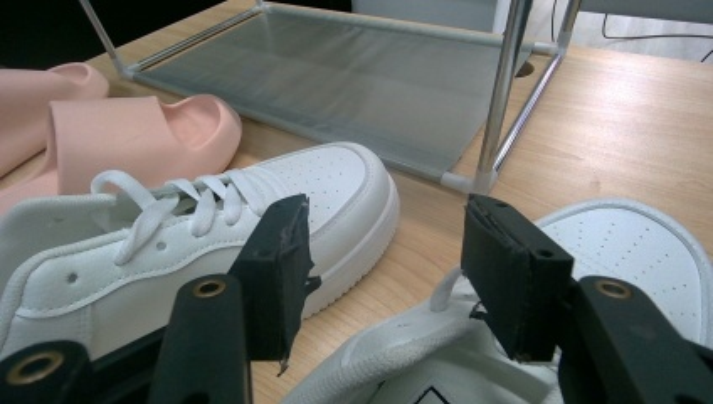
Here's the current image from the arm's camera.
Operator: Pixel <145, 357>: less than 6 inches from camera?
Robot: yes
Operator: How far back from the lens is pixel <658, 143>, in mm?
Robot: about 298 millimetres
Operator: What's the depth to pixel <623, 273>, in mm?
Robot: about 155 millimetres
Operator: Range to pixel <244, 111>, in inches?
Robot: about 15.0 inches
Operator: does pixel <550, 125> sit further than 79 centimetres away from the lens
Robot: no
